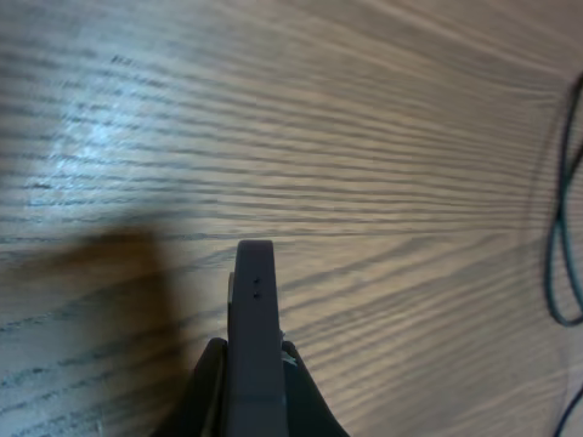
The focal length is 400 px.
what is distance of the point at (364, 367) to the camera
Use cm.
19.4
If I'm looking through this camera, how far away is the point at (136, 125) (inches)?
4.4
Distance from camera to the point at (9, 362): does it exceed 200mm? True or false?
False.
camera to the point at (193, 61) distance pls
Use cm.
11.8
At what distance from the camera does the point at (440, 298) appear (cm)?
22.4
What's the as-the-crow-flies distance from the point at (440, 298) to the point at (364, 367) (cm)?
6.2
